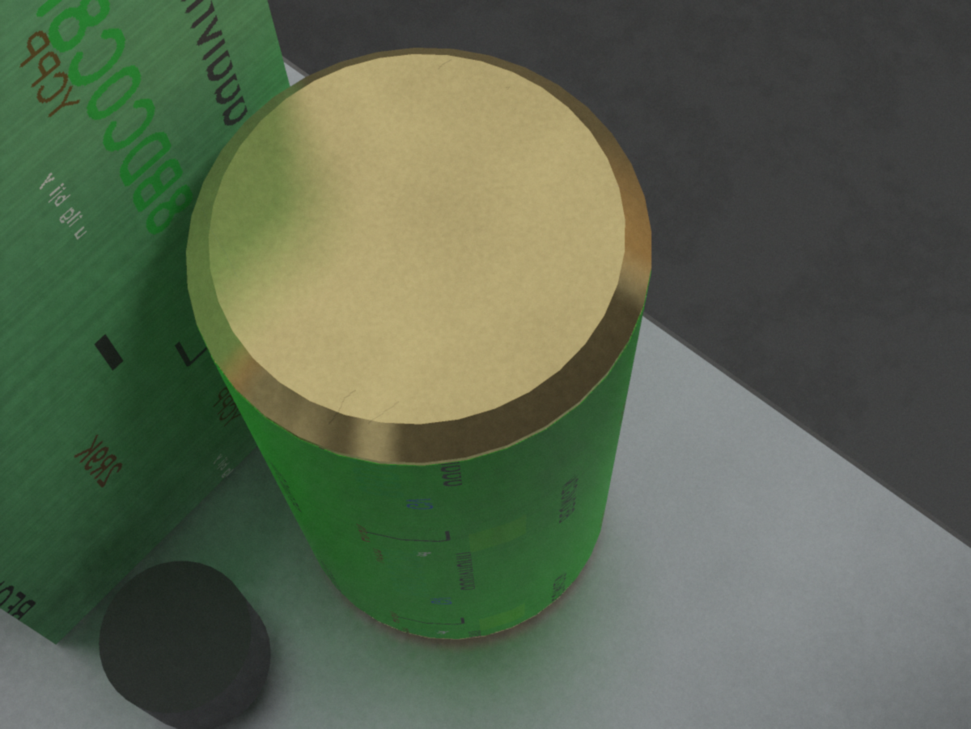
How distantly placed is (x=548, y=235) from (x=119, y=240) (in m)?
0.068

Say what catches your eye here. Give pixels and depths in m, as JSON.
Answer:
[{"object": "cylinder", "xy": [184, 645], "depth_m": 0.271}]

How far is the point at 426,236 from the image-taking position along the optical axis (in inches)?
7.58

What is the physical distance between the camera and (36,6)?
167mm

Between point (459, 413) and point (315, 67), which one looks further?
point (315, 67)

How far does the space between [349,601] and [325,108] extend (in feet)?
0.426

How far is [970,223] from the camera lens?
1050 mm

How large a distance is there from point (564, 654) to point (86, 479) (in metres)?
0.105

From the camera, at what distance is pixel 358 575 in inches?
10.03

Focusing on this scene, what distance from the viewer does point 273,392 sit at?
7.30 inches

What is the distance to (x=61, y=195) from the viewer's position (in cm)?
19.4

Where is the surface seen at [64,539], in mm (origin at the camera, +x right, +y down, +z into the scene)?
(-80, 33, 265)

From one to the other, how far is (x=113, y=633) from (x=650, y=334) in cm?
13.4

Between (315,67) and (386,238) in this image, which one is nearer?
(386,238)

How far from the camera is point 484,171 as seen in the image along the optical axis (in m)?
0.196

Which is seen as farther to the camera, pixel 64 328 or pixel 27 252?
pixel 64 328

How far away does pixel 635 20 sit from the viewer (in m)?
1.129

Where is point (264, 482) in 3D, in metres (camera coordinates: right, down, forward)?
(-0.049, 0.026, 0.308)
